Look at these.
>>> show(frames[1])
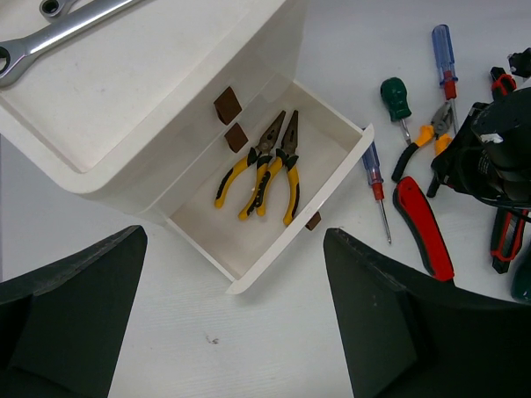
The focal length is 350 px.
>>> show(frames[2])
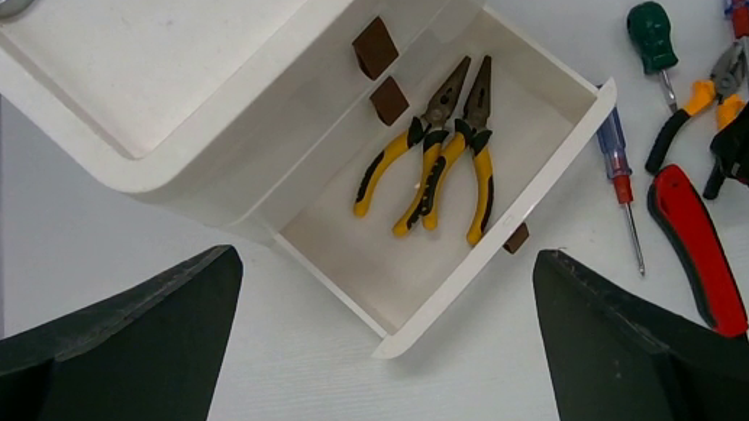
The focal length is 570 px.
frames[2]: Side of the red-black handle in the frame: right.
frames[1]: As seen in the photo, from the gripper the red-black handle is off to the right.
